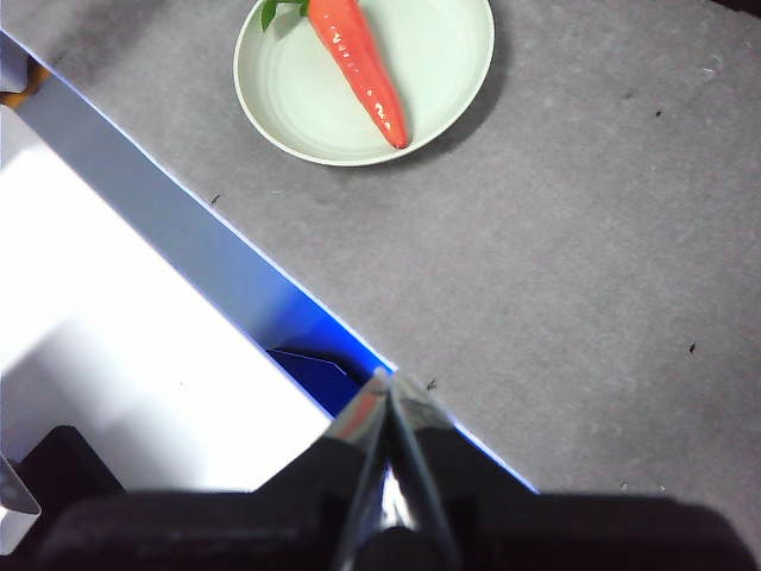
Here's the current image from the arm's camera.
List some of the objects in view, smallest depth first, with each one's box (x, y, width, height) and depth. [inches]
red chili pepper: [262, 0, 147, 149], 15.6 in
light green plate: [233, 0, 260, 167], 16.5 in

